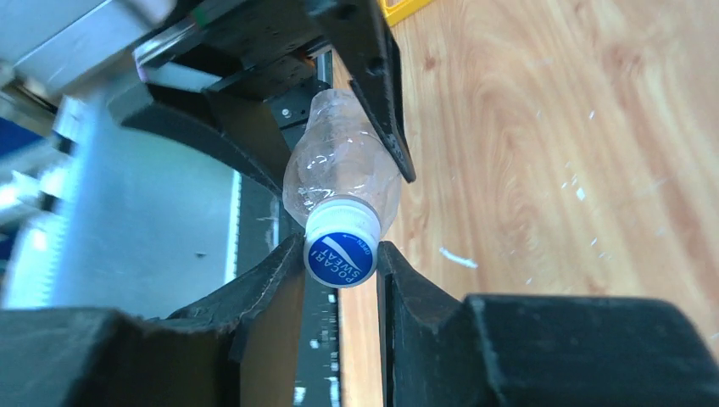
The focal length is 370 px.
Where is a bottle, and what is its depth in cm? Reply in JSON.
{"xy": [342, 181], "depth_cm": 16.5}
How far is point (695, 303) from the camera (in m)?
0.230
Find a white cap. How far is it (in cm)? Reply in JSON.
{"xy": [342, 228], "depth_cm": 13.3}
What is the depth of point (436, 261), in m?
0.309
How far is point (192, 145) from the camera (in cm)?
16.5
